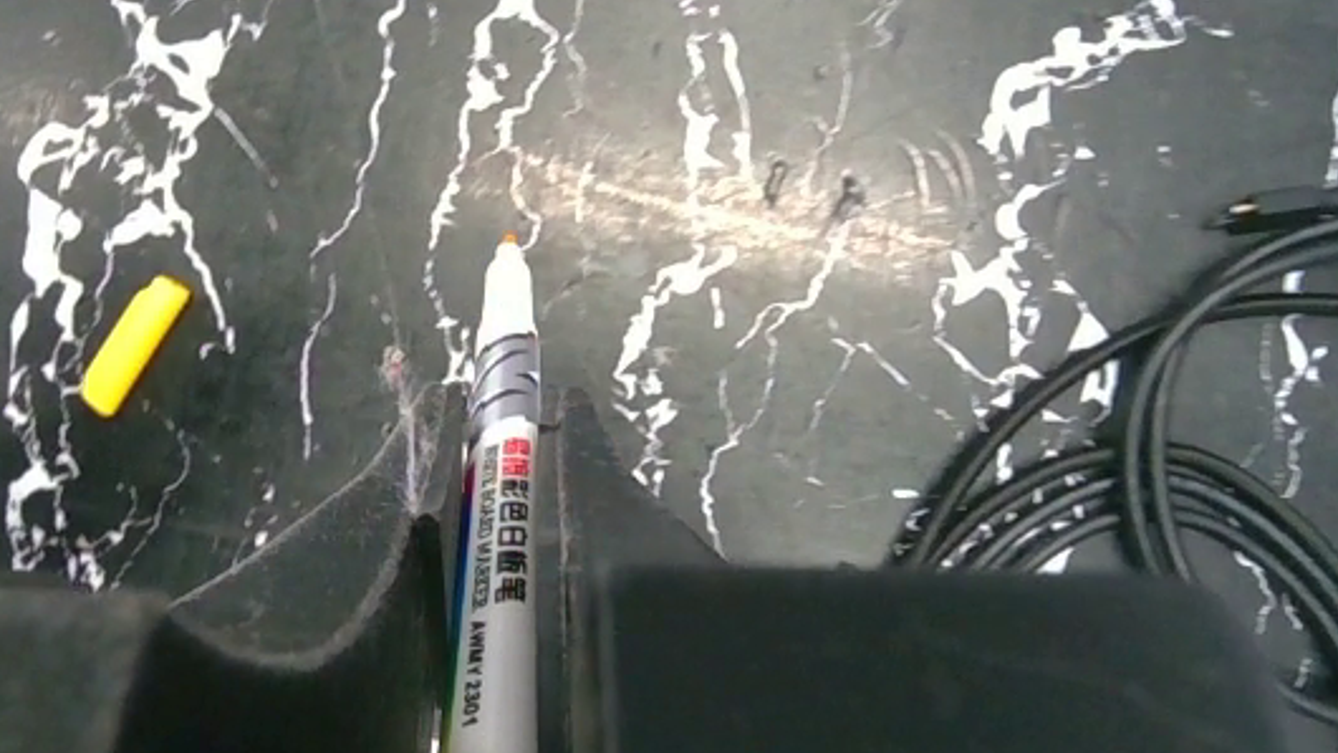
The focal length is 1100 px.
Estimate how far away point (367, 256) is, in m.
0.323
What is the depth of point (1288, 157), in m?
0.305
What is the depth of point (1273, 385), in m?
0.301
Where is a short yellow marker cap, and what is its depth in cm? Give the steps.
Location: (150, 314)
Opposite edges: (90, 408), (173, 278)
Span in the image = √((173 - 90)² + (408 - 278)²) = 154 px
Real span ≈ 4.5 cm
Distance = focal length × real span / span in the image = 1100 × 4.5 / 154 = 32.1 cm
